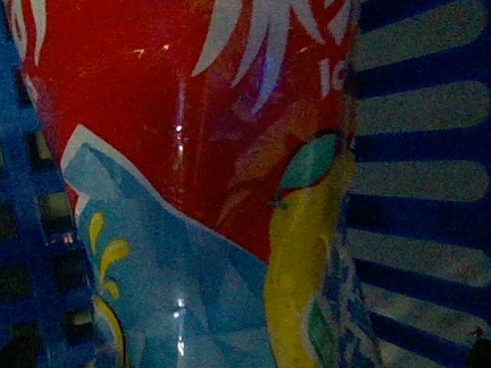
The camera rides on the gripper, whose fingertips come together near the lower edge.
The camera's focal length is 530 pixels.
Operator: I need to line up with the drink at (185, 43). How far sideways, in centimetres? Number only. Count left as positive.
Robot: 1
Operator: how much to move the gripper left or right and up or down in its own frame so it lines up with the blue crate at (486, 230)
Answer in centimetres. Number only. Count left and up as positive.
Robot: (-5, 2)
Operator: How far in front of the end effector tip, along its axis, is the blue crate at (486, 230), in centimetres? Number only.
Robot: 1
